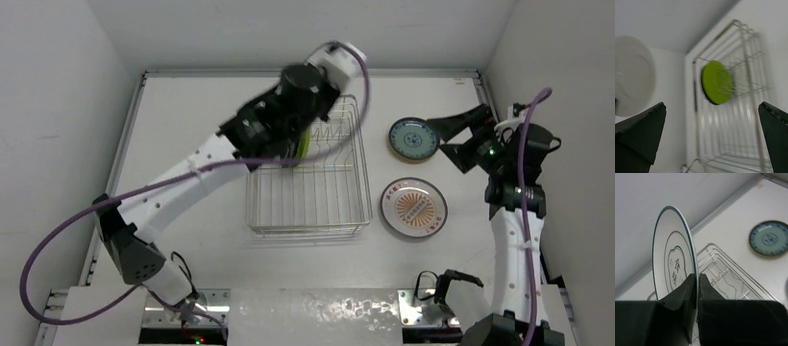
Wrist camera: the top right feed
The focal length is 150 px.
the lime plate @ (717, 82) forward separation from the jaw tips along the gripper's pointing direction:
233 mm.
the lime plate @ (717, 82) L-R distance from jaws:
Right by 19 mm.
